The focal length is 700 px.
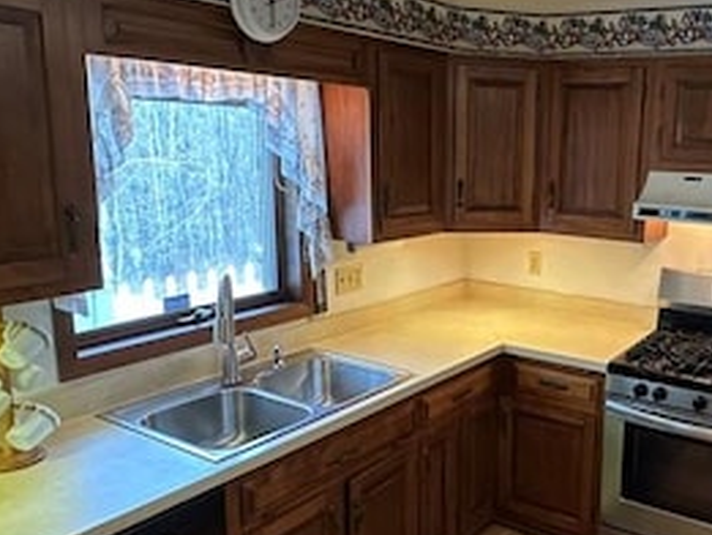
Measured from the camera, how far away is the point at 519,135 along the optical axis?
299 centimetres

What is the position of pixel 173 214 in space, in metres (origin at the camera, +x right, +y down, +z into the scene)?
(-0.54, -0.17, 2.52)

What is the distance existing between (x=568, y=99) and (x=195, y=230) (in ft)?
5.14

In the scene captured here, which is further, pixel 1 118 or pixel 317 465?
pixel 317 465

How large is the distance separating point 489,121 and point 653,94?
0.70 m

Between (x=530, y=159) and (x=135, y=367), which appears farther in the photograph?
(x=530, y=159)

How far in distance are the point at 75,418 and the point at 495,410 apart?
5.02ft

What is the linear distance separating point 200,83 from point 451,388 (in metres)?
1.37

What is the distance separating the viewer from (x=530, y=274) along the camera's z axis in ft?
11.5

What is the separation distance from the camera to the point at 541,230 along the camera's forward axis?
9.90ft

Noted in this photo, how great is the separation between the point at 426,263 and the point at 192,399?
1.41 m

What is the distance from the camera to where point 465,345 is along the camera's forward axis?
2897 millimetres

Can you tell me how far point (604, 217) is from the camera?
111 inches

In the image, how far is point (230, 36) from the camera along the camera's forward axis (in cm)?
222

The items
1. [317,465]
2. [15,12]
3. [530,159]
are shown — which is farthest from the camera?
[530,159]

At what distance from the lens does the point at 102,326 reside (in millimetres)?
2396

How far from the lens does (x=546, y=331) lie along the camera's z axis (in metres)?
3.03

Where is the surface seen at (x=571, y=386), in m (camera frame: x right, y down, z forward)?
(0.88, 0.48, 2.73)

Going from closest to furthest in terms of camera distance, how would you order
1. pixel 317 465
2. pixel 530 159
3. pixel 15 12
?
pixel 15 12 < pixel 317 465 < pixel 530 159

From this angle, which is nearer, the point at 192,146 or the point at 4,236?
the point at 4,236

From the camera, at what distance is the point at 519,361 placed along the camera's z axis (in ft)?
9.46

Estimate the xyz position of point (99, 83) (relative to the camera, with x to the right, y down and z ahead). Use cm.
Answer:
(-62, -48, 208)

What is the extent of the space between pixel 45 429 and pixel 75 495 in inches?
8.9
